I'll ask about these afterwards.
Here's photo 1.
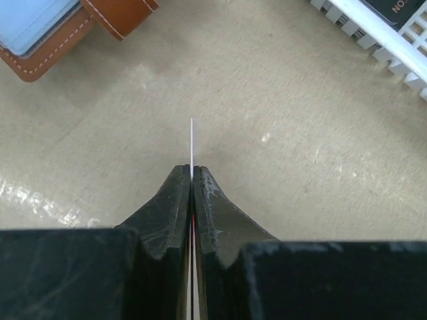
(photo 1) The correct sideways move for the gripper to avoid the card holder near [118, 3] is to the right.
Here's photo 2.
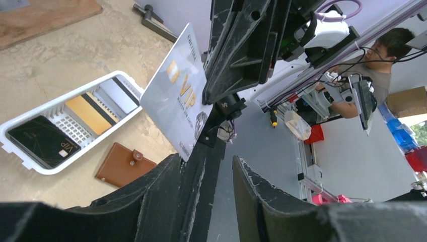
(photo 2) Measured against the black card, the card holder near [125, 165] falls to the right in the image.
